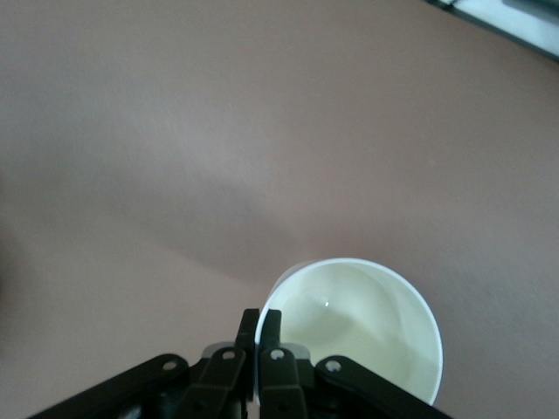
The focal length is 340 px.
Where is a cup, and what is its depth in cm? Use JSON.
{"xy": [350, 307], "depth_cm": 19.5}
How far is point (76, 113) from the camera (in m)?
0.300
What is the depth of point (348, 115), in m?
0.283
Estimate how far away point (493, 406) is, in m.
0.281
